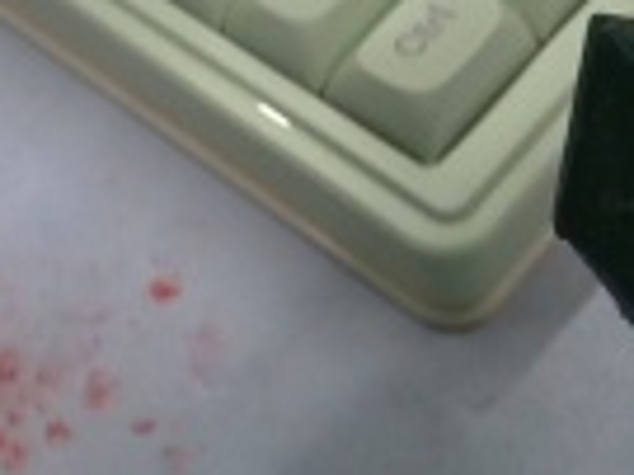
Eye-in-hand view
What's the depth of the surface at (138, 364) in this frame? 14.9 centimeters
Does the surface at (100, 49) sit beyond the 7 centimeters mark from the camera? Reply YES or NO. YES
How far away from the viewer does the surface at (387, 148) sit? 13.3 centimeters
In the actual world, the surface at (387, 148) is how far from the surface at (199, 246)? 3.8 centimeters
